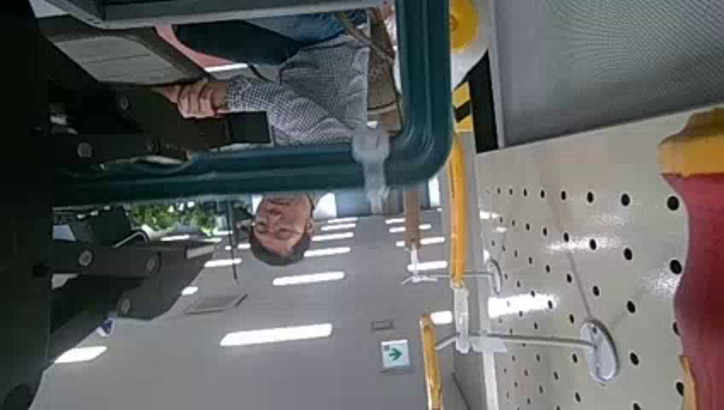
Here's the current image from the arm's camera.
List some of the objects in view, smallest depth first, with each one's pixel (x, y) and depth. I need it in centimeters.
- yellow tube: [456, 161]; 21.5 cm
- white perforated panel: [581, 228]; 23.3 cm
- yellow tube: [429, 337]; 38.5 cm

